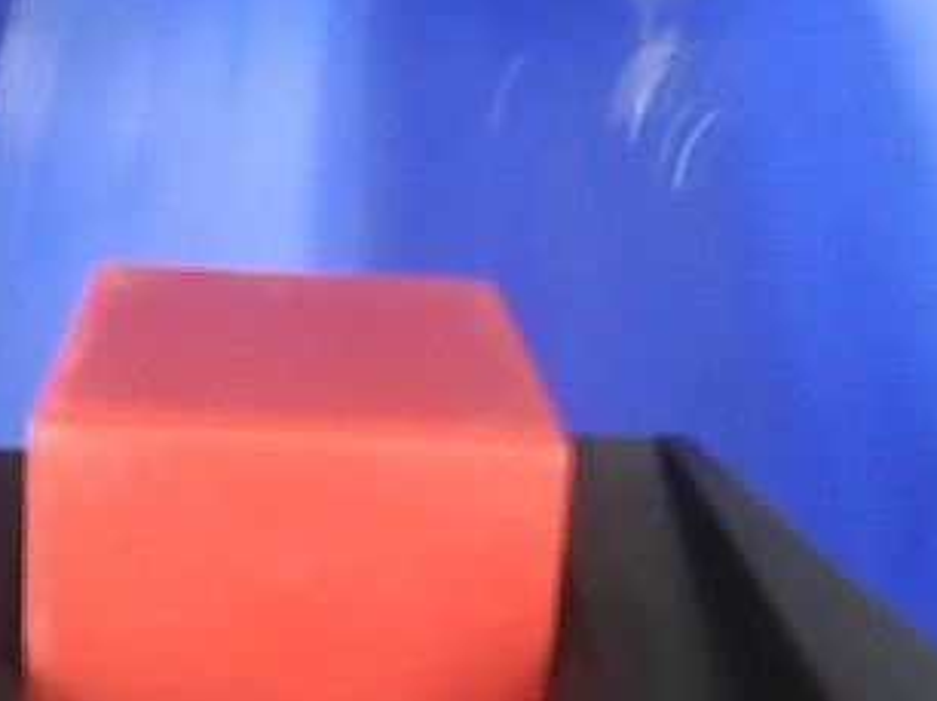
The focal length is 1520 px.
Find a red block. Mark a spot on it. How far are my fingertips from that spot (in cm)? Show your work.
Where the fingertips would meet: at (275, 512), depth ~ 12.0 cm
Red block: at (301, 479), depth ~ 9.5 cm
Ahead = object depth - fingertip depth = 9.5 - 12.0 = -2.5 cm
Right of the fingertips ~ 0.2 cm
Down from the fingertips ~ -0.8 cm
Distance = sqrt(ahead**2 + right**2 + down**2) = sqrt((-2.5)**2 + 0.2**2 + (-0.8)**2) = 2.6 cm
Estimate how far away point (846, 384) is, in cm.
34.6
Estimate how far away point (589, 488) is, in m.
0.105
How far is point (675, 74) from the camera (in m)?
0.513
